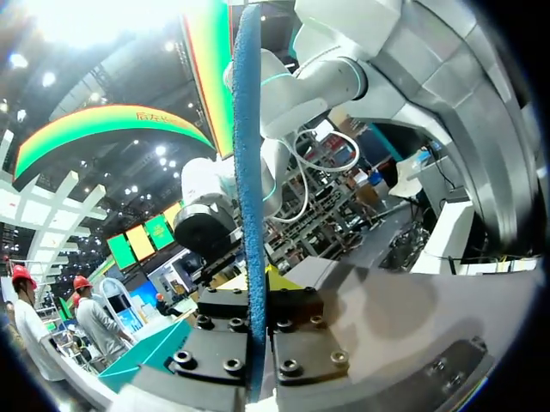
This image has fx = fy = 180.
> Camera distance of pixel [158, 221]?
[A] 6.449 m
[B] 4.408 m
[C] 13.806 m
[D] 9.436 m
[A] 6.449 m
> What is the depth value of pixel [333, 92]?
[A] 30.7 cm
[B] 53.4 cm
[A] 30.7 cm
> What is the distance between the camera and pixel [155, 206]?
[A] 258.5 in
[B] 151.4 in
[A] 258.5 in
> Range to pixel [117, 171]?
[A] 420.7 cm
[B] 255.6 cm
[A] 420.7 cm
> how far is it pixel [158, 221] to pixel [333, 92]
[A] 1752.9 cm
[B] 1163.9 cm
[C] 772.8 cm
[C] 772.8 cm
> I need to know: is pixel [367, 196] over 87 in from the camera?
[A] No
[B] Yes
[B] Yes
